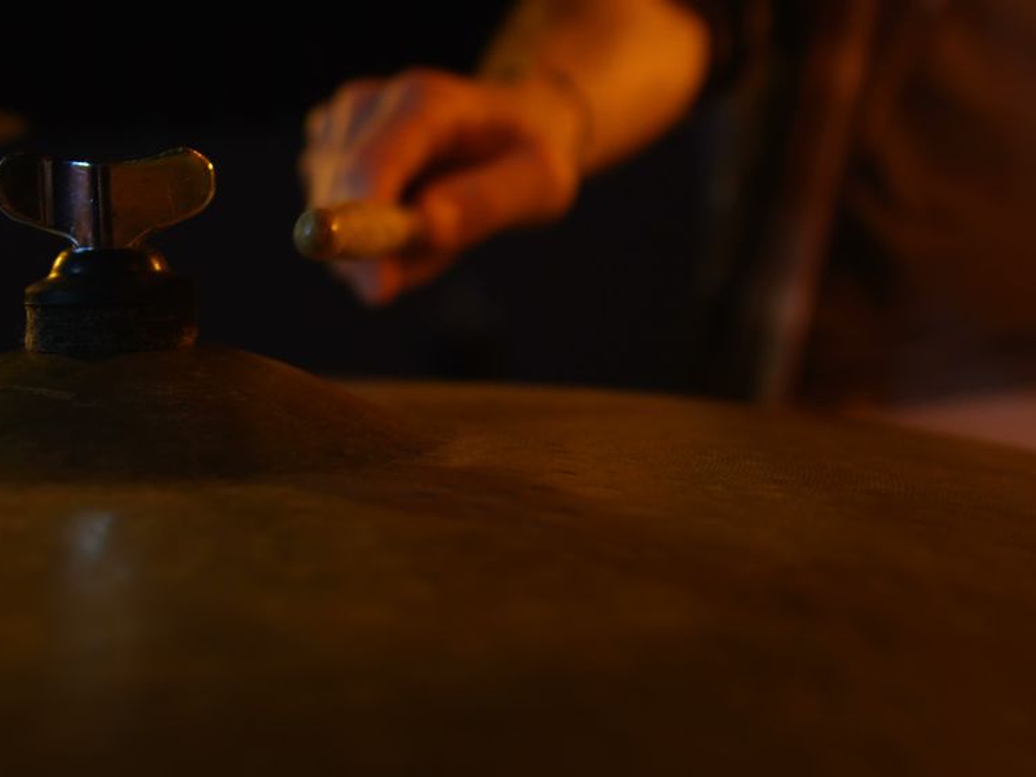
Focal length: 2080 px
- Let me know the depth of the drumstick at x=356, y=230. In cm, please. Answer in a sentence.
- In this image, the depth of the drumstick at x=356, y=230 is roughly 73.1cm.
